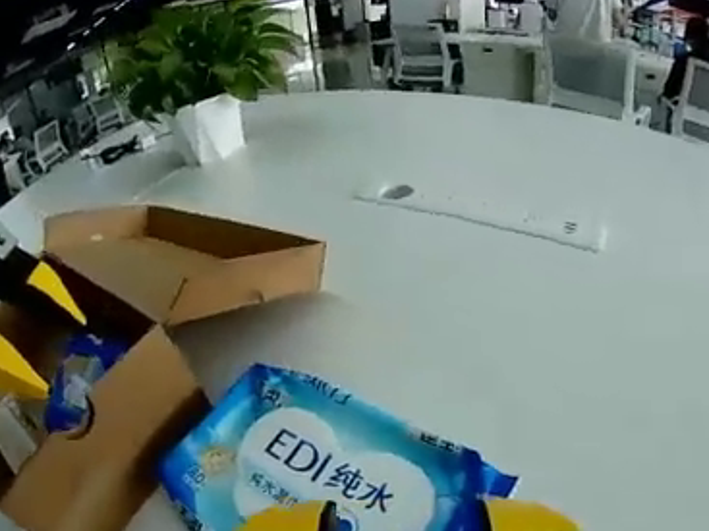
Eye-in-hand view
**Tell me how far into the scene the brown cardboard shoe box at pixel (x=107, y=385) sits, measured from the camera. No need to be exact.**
The range from the camera to the brown cardboard shoe box at pixel (x=107, y=385) is 19 centimetres.

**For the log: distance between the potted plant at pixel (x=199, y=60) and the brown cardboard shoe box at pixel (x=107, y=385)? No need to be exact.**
Going straight from the potted plant at pixel (x=199, y=60) to the brown cardboard shoe box at pixel (x=107, y=385) covers 64 centimetres.

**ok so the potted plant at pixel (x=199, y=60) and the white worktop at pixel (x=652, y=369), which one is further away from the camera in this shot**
Comparing how far the potted plant at pixel (x=199, y=60) and the white worktop at pixel (x=652, y=369) are from the camera, the farther is the potted plant.

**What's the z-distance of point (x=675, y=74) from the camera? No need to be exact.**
From where the picture was taken, point (x=675, y=74) is about 154 centimetres away.

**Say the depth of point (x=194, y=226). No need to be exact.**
Point (x=194, y=226) is at a depth of 43 centimetres.

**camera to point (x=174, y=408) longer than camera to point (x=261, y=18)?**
Nope

